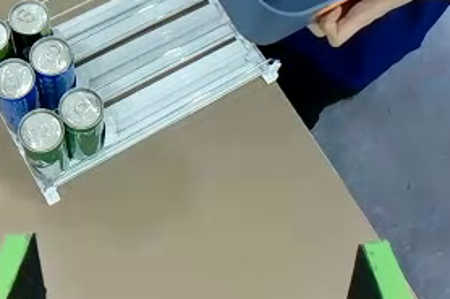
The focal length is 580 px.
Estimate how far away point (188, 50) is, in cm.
85.8
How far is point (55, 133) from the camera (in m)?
0.642
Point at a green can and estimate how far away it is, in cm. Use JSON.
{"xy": [81, 109], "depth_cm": 65.8}
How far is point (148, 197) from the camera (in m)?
0.767
